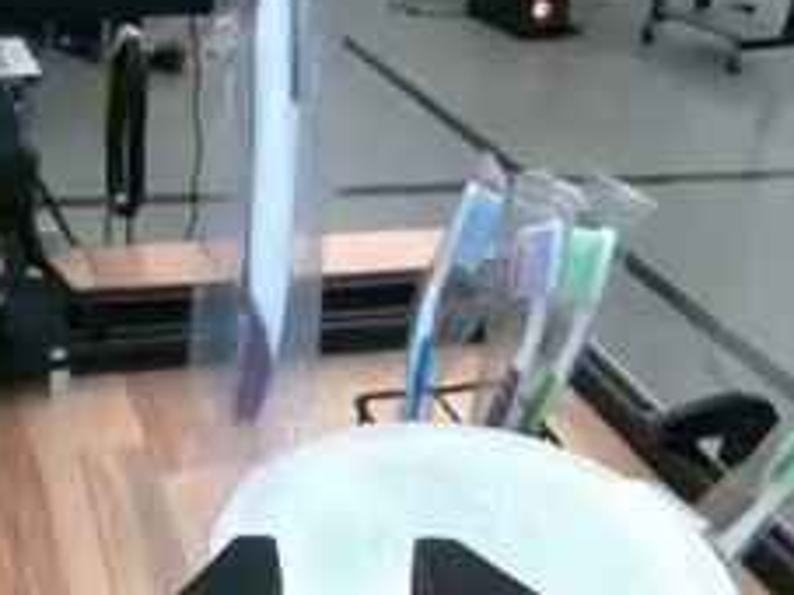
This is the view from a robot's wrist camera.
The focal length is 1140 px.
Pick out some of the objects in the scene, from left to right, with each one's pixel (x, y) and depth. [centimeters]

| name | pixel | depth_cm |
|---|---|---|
| wrapped toothbrush | [449, 309] | 46.1 |
| wrapped toothbrush | [540, 215] | 41.9 |
| wrapped toothbrush | [589, 260] | 42.2 |

